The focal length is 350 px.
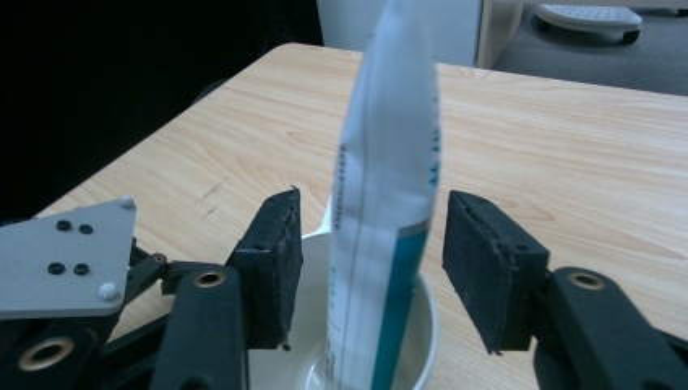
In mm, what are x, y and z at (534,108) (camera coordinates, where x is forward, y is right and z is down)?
(337, 183, -83)

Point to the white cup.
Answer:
(422, 324)

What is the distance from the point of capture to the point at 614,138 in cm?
29.2

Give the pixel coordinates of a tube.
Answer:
(390, 202)

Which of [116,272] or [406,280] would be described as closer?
[406,280]

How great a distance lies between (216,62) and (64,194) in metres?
0.820

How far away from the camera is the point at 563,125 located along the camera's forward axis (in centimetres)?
31.2

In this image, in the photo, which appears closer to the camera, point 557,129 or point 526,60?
point 557,129

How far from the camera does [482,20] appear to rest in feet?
4.131

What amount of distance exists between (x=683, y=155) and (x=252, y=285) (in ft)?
1.133

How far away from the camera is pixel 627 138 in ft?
0.949

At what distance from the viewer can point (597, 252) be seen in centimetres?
22.6

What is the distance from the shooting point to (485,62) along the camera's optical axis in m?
1.387

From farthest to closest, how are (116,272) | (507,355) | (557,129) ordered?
1. (557,129)
2. (507,355)
3. (116,272)

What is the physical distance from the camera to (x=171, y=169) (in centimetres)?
36.4

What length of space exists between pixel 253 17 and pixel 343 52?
126.6cm

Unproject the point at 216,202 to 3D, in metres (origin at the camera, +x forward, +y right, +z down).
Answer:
(0.317, -0.114, 0.007)

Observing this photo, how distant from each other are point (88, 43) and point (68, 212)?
136.4 cm

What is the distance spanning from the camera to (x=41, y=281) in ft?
0.377
